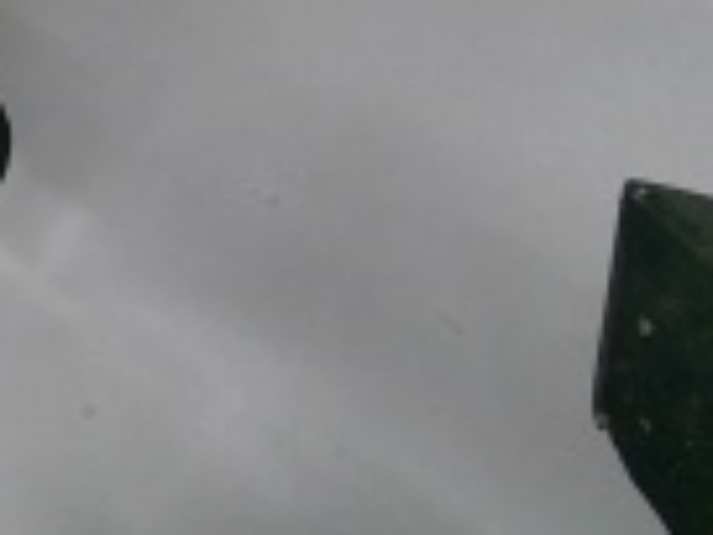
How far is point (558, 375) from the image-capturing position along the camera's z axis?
148 millimetres

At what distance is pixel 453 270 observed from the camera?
0.157 meters

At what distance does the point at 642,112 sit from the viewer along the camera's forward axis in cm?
17.3

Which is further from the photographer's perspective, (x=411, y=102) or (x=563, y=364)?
(x=411, y=102)

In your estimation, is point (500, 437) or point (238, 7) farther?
point (238, 7)

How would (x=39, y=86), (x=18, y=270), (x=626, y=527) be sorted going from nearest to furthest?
(x=626, y=527) < (x=18, y=270) < (x=39, y=86)

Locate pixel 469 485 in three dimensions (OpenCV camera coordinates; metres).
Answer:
(0.012, 0.025, 0.140)

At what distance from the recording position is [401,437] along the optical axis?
5.63 inches

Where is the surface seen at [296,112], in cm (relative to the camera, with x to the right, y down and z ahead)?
(-0.9, -2.4, 17.5)

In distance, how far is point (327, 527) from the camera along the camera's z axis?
0.137 m

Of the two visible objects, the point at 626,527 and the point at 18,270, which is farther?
the point at 18,270

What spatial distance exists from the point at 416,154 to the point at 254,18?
40 millimetres

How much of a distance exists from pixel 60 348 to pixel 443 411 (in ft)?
0.165

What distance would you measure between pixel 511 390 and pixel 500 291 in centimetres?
1.5

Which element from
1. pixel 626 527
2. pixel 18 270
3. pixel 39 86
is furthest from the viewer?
pixel 39 86

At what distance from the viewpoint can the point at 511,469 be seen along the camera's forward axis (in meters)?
0.141

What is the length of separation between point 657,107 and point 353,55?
45mm

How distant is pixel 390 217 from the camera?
0.163 metres

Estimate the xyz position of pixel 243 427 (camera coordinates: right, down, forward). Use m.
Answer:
(-0.014, 0.020, 0.144)

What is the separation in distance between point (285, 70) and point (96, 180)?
0.116 feet

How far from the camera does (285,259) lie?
15.8cm

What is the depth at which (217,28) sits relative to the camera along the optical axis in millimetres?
186

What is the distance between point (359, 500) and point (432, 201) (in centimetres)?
4.6
